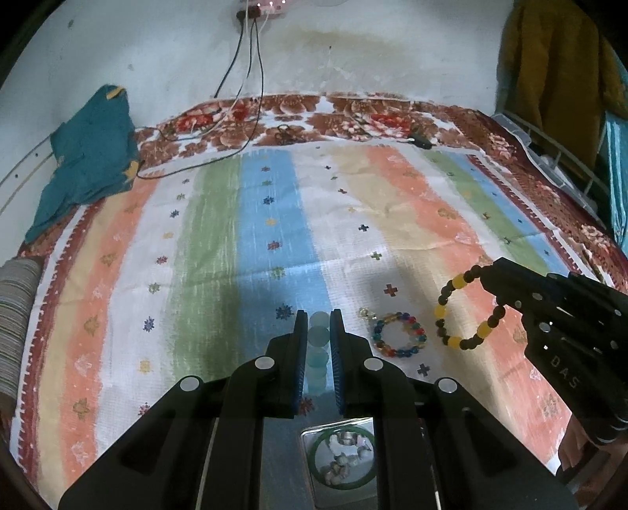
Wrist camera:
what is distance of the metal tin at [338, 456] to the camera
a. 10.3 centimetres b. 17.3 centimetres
b
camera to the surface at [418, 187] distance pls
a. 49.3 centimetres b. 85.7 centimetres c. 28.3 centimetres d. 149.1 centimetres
a
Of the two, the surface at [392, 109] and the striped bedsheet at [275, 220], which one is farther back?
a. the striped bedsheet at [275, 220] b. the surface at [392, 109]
b
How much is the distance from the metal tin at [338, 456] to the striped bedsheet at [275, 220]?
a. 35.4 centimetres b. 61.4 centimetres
a
